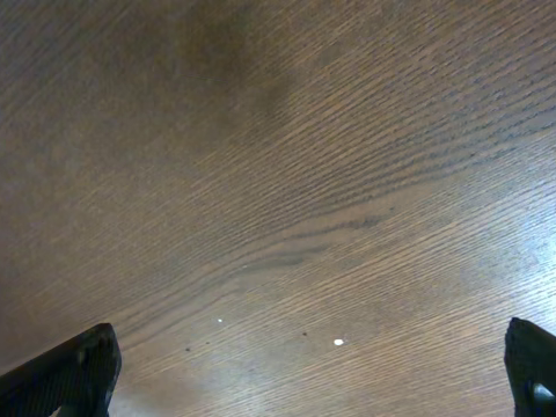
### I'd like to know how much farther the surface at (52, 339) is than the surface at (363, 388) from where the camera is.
5.4 centimetres

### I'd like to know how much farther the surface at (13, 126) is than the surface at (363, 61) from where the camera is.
6.2 centimetres

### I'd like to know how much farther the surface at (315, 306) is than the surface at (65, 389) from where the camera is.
16.2 centimetres

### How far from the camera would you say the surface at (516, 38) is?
16.7 centimetres

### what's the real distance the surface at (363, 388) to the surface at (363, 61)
20.2 centimetres

